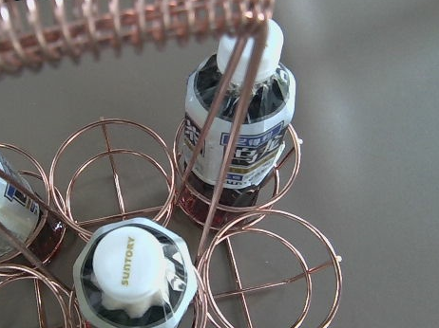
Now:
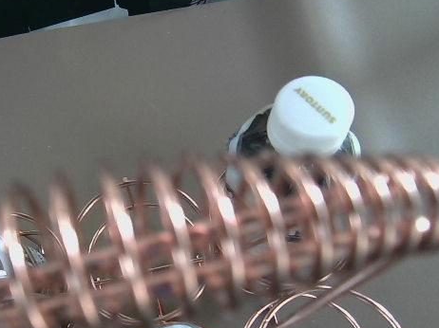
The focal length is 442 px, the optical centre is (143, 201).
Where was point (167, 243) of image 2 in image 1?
moved
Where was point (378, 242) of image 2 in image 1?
moved
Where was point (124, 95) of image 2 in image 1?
[105, 59]
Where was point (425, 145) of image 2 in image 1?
[372, 113]
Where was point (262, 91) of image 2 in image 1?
hidden
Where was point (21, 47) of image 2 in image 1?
hidden
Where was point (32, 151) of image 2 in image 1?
[19, 106]
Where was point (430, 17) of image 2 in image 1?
[383, 2]
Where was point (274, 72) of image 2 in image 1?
hidden
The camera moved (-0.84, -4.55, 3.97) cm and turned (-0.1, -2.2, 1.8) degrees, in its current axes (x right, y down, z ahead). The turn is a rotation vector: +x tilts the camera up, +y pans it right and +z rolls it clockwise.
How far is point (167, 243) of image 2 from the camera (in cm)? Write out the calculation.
In image 1: it moved, so can't triangulate
Estimated depth: about 13.2 cm
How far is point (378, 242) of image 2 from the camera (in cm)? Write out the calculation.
In image 1: it moved, so can't triangulate
Estimated depth: about 14.0 cm
